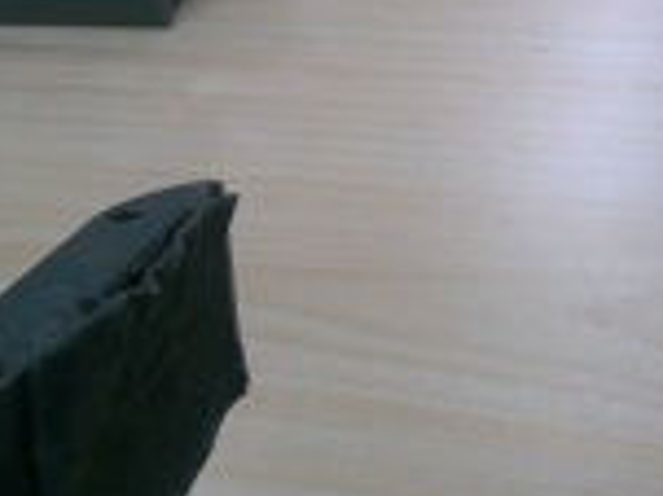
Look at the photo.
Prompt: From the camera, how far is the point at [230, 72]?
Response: 309 mm.

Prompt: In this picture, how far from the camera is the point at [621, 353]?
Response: 189 mm.

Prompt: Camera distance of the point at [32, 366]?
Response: 68 mm.

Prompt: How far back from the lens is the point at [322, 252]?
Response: 229 mm.

